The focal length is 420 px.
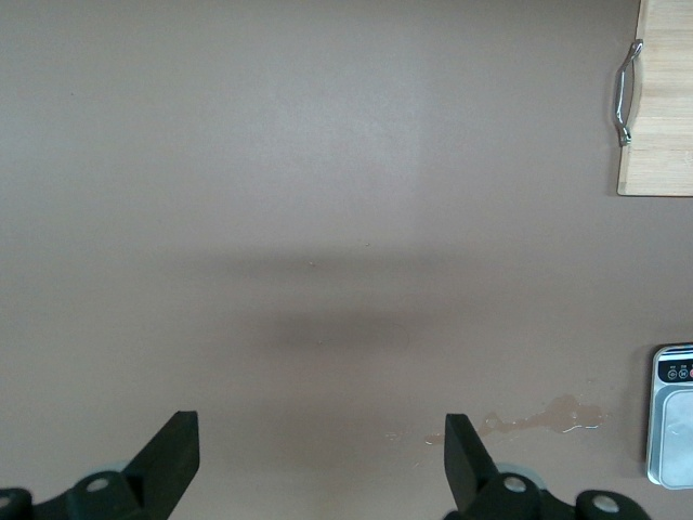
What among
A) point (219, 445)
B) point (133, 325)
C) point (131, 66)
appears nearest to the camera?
point (131, 66)

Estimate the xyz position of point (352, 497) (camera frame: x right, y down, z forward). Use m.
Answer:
(0.004, 0.332, 0.594)

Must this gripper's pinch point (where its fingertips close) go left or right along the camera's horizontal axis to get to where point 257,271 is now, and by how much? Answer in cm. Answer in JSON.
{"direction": "left", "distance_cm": 10.6}

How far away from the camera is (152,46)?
476mm

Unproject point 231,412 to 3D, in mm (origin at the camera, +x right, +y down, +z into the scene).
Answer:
(-160, 199, 564)

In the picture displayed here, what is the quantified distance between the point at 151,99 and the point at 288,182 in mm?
185

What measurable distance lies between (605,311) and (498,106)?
0.989ft

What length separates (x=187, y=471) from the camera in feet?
0.47

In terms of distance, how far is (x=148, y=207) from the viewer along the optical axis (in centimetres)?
51.1

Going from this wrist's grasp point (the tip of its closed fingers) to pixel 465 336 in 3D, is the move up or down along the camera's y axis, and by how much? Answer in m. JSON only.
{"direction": "down", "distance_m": 0.032}

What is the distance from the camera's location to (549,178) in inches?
20.27

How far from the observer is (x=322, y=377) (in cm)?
55.8

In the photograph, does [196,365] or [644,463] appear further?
[644,463]

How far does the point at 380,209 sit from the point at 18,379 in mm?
524

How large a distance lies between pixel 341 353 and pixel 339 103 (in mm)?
312

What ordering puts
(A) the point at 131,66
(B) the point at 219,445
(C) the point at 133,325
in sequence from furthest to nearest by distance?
(B) the point at 219,445
(C) the point at 133,325
(A) the point at 131,66

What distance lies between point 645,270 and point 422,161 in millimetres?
326

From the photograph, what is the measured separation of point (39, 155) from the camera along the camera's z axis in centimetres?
49.6

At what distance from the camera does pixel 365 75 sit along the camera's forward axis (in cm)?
48.7

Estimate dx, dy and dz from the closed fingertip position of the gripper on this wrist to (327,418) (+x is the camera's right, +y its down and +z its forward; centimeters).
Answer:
(-2.0, 14.7, 40.5)

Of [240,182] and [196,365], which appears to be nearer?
[240,182]

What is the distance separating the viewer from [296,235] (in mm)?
521

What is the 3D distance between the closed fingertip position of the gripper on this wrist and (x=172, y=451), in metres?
0.06

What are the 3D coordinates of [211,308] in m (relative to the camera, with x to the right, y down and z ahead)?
(-0.177, 0.056, 0.537)

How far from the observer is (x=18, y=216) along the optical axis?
1.671ft

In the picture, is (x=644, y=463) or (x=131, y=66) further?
(x=644, y=463)

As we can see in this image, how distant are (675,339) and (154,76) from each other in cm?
74.1
